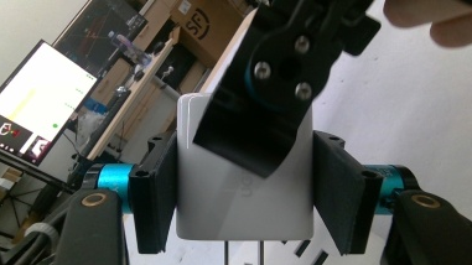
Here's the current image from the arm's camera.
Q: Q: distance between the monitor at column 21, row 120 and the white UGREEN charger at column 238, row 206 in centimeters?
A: ~172.0 cm
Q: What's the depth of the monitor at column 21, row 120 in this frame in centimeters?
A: ~142.8 cm
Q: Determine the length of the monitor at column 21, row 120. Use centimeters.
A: ~60.3 cm
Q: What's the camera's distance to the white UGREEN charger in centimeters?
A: ~9.0 cm
